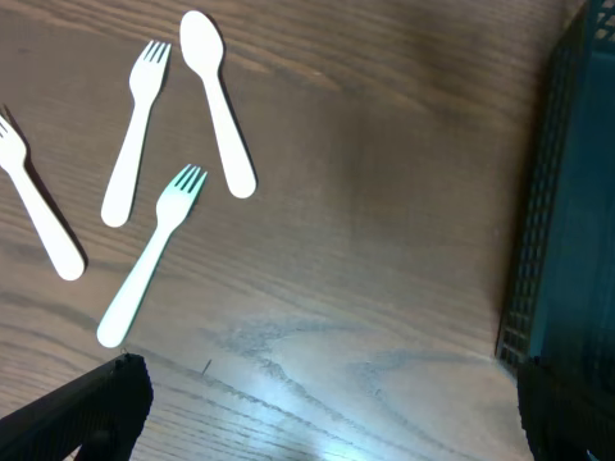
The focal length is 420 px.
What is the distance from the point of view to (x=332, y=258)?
33.0 cm

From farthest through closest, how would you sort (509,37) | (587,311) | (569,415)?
(509,37) → (587,311) → (569,415)

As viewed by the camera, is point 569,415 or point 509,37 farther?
point 509,37

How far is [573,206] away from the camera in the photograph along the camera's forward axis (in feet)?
1.022

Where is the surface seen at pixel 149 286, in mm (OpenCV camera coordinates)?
(-127, 45, 341)

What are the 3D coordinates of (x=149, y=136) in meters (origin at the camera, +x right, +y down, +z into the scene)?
(-0.131, -0.078, 0.352)

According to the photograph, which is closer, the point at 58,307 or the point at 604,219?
the point at 604,219

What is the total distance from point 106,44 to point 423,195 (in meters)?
0.297

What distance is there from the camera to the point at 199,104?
351mm

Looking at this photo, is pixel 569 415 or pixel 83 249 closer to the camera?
pixel 569 415

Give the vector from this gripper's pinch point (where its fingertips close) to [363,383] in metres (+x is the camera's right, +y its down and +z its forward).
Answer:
(0.040, 0.084, 0.224)

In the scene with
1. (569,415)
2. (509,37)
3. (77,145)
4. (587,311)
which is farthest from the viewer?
(77,145)

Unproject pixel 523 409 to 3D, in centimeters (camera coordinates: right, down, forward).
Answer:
(4.9, 4.1, 9.2)

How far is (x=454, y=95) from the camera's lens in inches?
13.09

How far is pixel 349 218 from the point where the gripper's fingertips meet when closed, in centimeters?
24.2

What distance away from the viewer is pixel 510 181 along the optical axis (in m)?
0.322

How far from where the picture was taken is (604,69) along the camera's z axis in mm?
319

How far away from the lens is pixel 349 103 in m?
0.340

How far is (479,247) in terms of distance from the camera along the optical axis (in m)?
0.320

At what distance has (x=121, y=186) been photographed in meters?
0.348

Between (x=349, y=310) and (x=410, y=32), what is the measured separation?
0.234m

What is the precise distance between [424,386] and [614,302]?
0.158 m

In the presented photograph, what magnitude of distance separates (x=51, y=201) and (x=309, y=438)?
284 mm

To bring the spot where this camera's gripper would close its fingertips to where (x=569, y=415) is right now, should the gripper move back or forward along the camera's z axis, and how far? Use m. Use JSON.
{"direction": "back", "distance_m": 0.022}

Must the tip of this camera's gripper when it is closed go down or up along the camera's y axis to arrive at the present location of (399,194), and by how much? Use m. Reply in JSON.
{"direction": "up", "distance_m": 0.063}

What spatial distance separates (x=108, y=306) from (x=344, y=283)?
0.626ft

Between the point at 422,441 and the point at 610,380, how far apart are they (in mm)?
148
